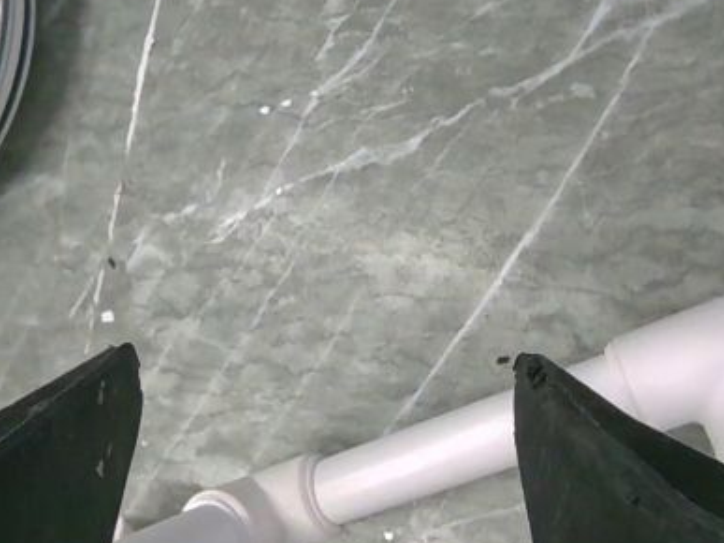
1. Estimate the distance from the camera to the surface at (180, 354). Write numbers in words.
fourteen inches
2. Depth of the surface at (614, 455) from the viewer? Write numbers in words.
four inches
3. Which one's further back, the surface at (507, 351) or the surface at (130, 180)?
the surface at (130, 180)
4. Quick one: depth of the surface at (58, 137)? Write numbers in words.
fifteen inches
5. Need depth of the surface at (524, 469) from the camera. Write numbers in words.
five inches
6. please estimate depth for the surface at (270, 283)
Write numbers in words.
thirteen inches
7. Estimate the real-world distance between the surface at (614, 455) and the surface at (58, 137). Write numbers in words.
fourteen inches
